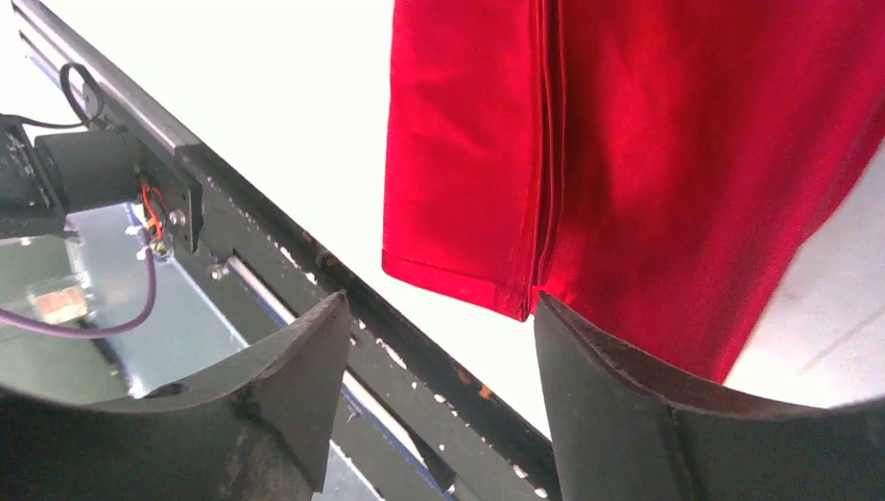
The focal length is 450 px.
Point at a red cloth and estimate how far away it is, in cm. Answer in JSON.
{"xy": [635, 140], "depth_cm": 13.8}
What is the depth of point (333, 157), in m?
0.239
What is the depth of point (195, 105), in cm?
31.6
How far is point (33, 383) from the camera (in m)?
0.723
